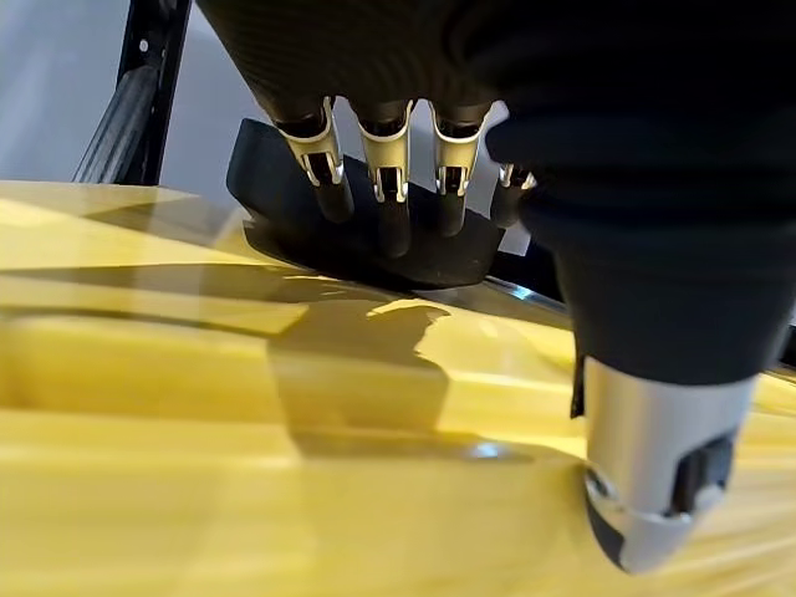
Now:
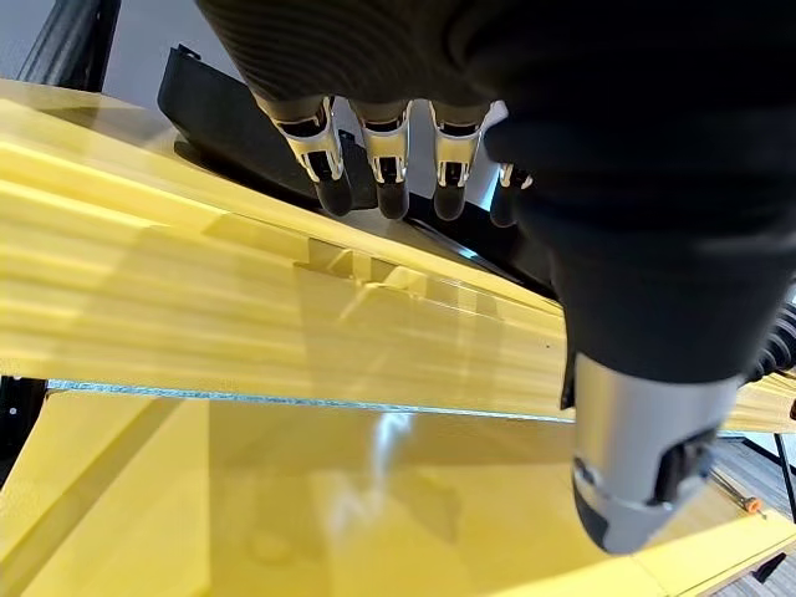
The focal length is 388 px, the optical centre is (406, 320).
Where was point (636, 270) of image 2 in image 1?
on the gripper
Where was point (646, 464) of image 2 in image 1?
on the gripper
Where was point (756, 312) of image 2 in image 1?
on the gripper
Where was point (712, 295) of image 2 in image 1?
on the gripper
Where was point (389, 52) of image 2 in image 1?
on the gripper
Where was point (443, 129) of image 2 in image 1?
on the gripper
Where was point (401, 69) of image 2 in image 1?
on the gripper
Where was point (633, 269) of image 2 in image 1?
on the gripper
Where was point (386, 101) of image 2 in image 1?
on the gripper
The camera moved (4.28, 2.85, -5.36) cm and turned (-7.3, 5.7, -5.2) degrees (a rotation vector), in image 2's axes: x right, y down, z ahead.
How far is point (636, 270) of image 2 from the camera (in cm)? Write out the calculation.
In image 1: it moves with the camera, so can't triangulate
Depth: about 5.2 cm
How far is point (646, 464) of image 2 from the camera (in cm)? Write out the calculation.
In image 1: it moves with the camera, so can't triangulate
Depth: about 6.7 cm
